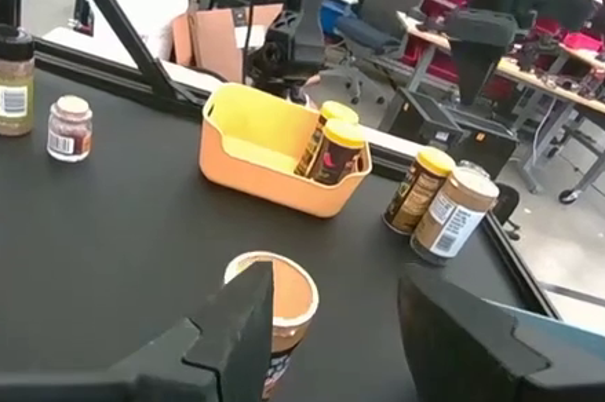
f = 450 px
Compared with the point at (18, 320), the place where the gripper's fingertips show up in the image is higher.
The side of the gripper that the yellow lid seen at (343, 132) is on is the right.
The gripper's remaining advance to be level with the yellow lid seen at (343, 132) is 0.408 m.
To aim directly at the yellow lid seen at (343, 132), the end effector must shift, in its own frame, down.
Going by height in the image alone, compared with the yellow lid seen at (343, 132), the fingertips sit lower.
